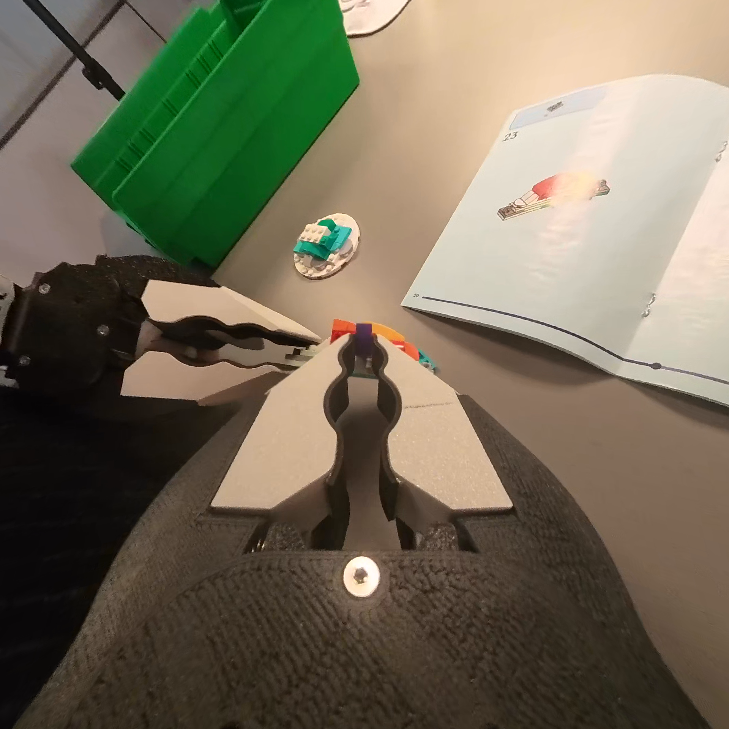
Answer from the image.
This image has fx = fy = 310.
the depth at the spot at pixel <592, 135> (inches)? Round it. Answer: 7
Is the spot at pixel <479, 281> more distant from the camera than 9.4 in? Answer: No.
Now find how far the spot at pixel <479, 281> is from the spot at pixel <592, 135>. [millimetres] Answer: 106
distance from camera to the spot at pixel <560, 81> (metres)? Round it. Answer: 0.22
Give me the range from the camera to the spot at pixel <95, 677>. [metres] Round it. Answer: 0.04
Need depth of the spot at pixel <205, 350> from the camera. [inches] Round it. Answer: 8
